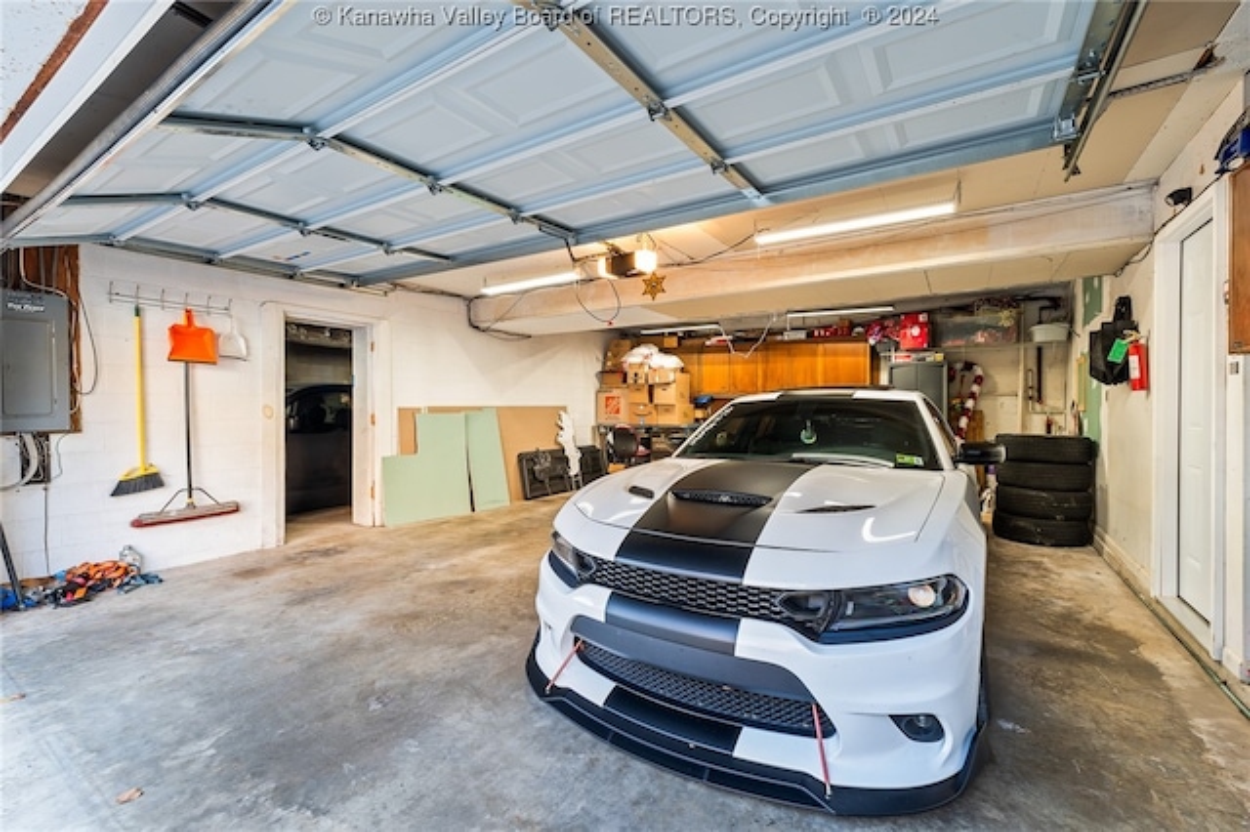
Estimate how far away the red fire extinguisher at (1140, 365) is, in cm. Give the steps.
Edge pixels: (1138, 338), (1139, 391)
Physical size ≈ 34.6 cm
Size in pixels = √((1139 − 1138)² + (391 − 338)²) = 53 px
Focal length ≈ 520 px
Depth = focal length × physical size / size in pixels = 520 × 34.6 / 53 = 339.5 cm
